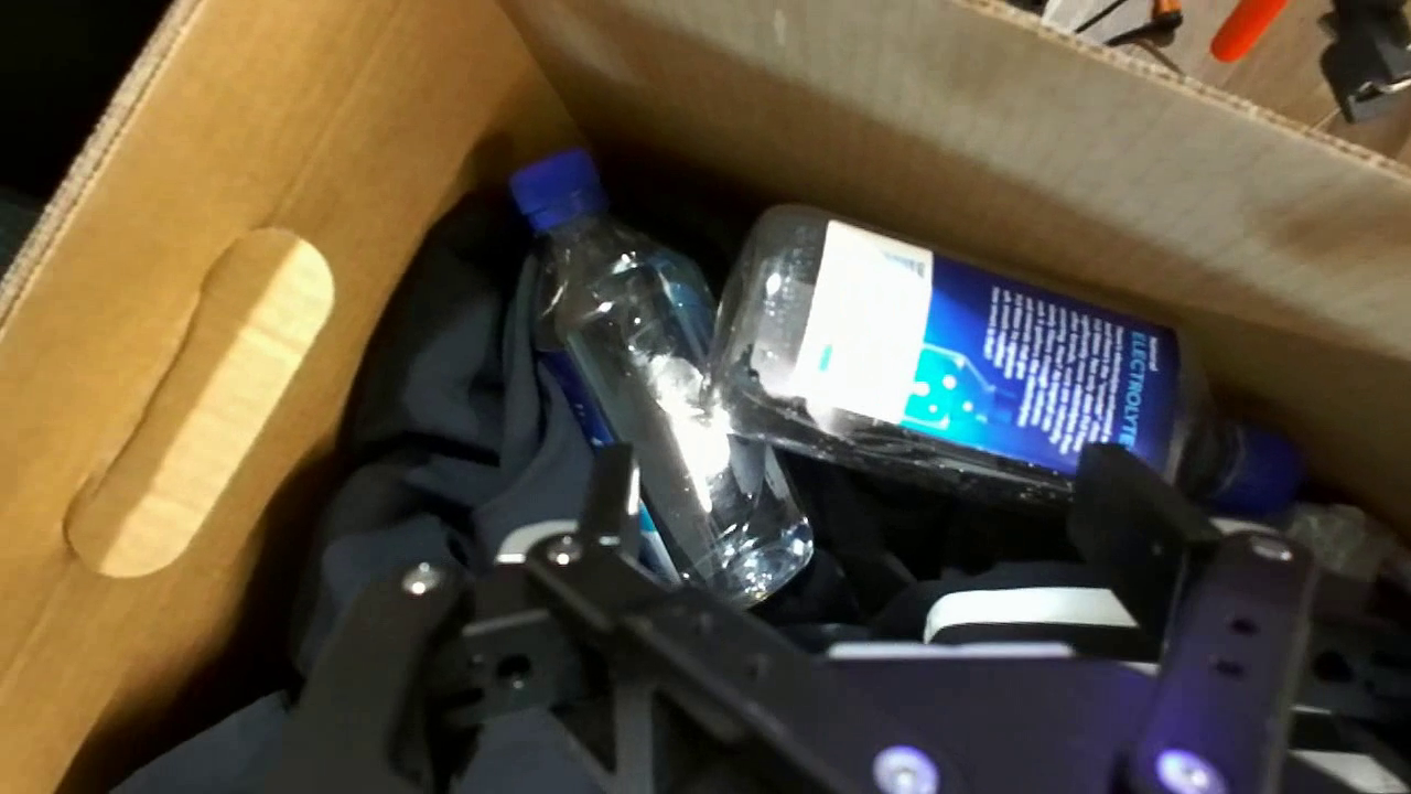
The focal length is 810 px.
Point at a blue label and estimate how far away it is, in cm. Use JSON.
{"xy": [1045, 371], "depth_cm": 21.3}
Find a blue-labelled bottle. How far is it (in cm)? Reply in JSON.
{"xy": [629, 304], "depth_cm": 27.9}
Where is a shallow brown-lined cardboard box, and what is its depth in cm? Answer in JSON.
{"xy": [311, 117], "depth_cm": 22.0}
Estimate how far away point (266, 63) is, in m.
0.198
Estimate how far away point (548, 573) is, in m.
0.111
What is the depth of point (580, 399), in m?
0.281
